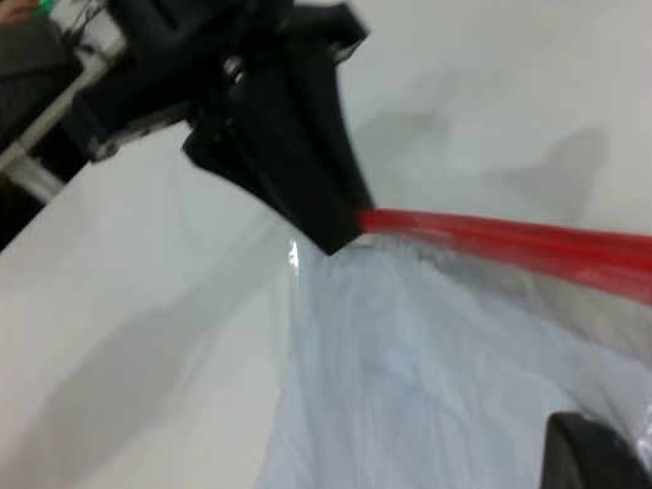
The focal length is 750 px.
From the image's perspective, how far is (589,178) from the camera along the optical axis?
39.2 cm

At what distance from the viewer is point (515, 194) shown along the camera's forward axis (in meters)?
0.411

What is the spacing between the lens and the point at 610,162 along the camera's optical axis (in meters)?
0.390

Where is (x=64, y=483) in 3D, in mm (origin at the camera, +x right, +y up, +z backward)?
(-176, -161, -508)

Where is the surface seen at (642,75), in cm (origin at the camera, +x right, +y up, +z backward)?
(16.9, 9.0, -41.1)

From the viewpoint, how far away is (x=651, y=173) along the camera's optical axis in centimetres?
37.2

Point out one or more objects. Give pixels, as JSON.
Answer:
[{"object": "bag", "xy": [422, 411]}]

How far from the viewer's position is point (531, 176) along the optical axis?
0.411 meters

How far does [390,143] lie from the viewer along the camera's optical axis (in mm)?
497

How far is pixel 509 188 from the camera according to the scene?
41.5cm

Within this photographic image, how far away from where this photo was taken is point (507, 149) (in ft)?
1.417
